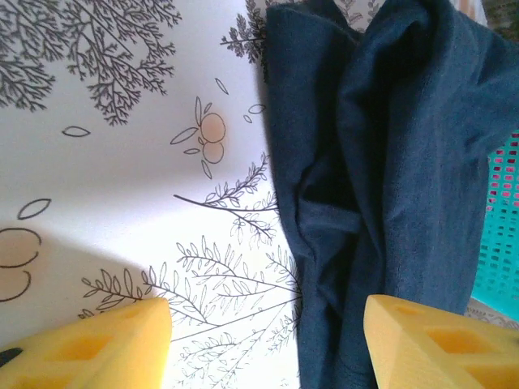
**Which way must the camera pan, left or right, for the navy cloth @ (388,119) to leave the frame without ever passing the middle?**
Left.

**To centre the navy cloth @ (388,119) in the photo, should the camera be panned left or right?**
Right.

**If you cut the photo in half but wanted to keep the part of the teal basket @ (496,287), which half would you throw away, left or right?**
Left.

